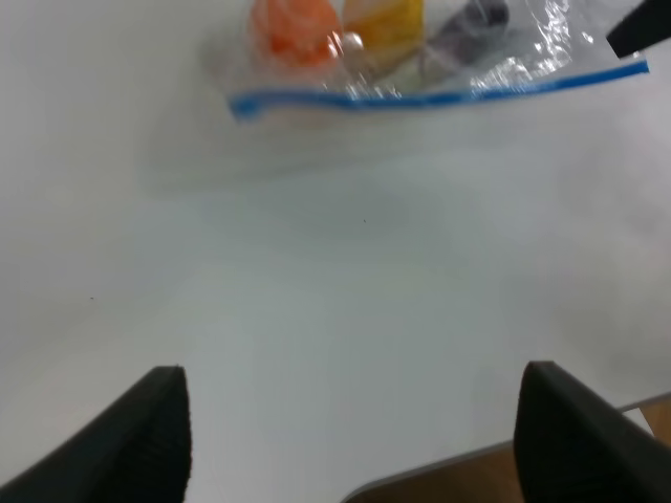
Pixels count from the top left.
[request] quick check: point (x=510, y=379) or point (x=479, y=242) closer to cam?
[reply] Point (x=510, y=379)
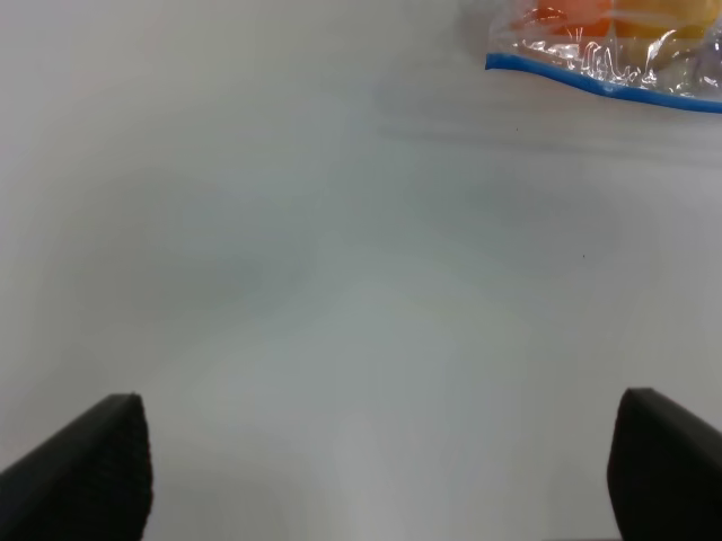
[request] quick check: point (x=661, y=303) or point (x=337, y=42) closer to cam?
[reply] Point (x=661, y=303)
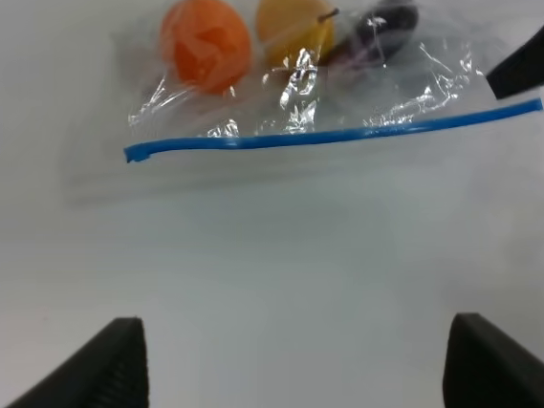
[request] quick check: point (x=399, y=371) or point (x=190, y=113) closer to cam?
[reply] Point (x=399, y=371)
